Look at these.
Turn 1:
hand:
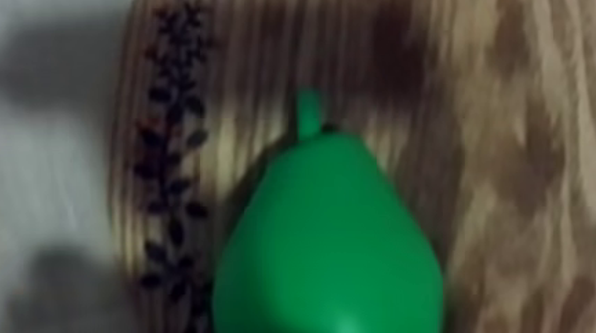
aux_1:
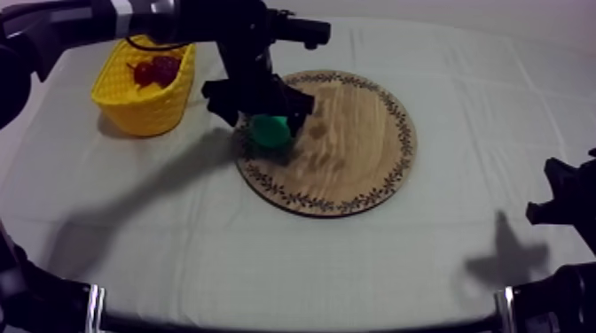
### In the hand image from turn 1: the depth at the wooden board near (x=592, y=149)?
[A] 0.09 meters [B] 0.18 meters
B

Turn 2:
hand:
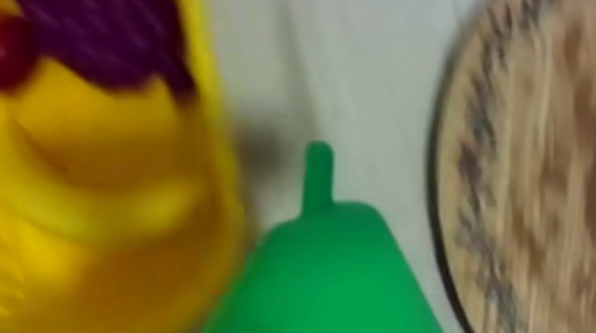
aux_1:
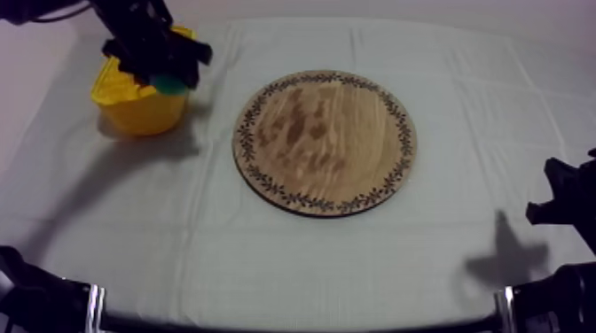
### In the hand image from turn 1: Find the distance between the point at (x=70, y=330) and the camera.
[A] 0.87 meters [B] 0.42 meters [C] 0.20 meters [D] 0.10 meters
C

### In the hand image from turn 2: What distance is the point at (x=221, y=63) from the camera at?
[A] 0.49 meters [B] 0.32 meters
B

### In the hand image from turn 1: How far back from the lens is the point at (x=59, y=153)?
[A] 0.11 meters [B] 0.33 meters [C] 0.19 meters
C

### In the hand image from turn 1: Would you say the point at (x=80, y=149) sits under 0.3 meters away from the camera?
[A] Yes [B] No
A

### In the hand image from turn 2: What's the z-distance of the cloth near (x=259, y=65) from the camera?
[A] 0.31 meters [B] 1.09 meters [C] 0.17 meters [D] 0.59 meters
A

